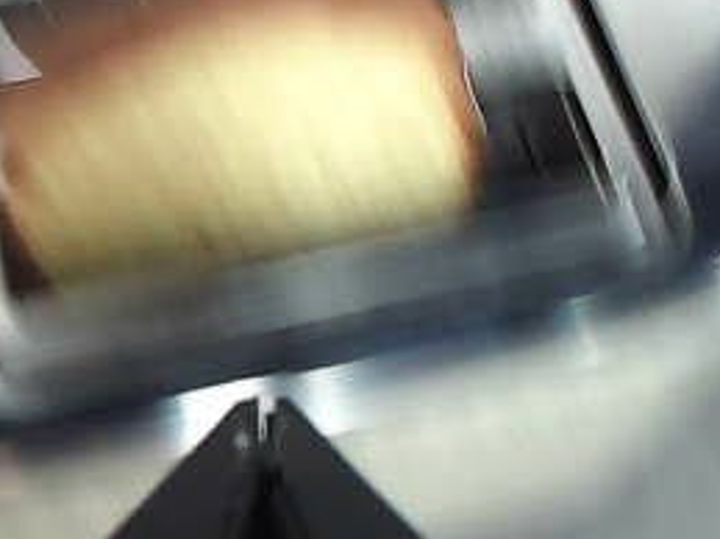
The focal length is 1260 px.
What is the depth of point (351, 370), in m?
0.264
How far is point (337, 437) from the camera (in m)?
0.268
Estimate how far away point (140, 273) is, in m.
0.277
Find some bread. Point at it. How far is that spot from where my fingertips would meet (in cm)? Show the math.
Where the fingertips would meet: pixel (261, 439), depth ≈ 13.3 cm
Bread: pixel (262, 106), depth ≈ 29.3 cm
Ahead = object depth - fingertip depth = 29.3 - 13.3 = 16.0 cm
Right of the fingertips ≈ 0.0 cm
Down from the fingertips ≈ -4.5 cm
Distance = sqrt(ahead^2 + right^2 + down^2) = sqrt(16.0^2 + 0.0^2 + (-4.5)^2) = 16.6 cm
